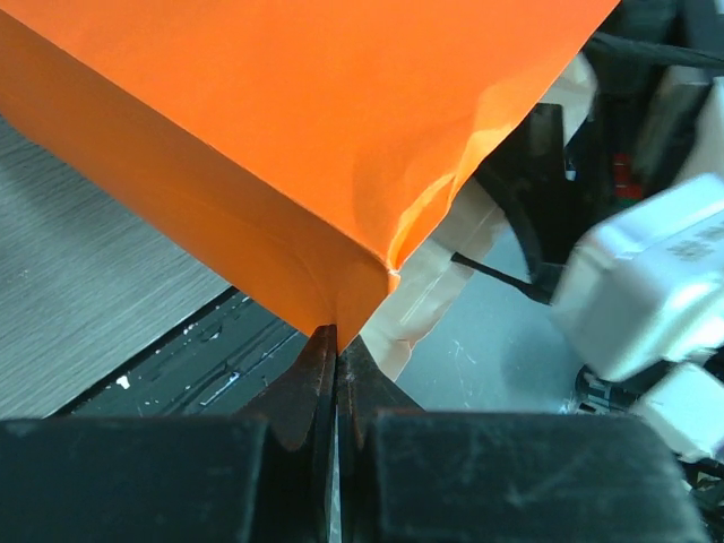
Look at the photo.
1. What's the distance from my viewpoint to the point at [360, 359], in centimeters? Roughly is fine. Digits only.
11
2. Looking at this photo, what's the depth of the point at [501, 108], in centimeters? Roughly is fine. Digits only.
12
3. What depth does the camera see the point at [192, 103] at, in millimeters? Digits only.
116
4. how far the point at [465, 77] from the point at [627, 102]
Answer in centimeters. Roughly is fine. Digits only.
8
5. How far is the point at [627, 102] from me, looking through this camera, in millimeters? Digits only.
164
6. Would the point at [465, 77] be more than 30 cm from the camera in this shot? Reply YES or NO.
NO
